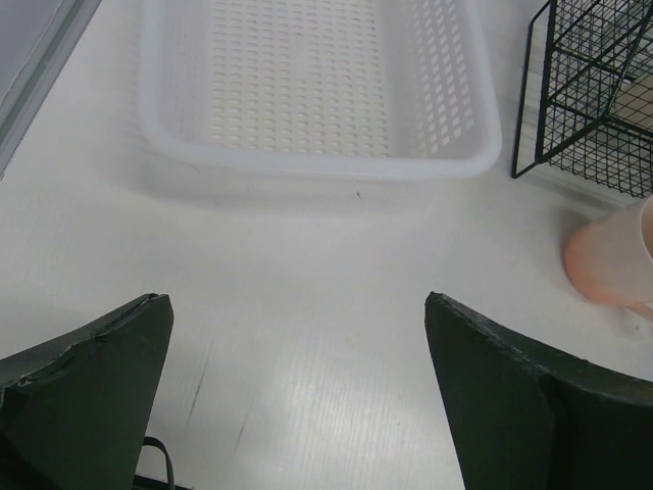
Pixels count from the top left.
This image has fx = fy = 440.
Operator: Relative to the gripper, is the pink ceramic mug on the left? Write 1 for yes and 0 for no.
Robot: 0
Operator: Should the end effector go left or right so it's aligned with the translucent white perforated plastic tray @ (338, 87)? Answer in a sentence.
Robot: It's right for the translucent white perforated plastic tray.
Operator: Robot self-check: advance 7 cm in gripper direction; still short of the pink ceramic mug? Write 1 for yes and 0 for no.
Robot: 1
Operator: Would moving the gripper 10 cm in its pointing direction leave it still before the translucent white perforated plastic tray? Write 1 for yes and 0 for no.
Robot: 1
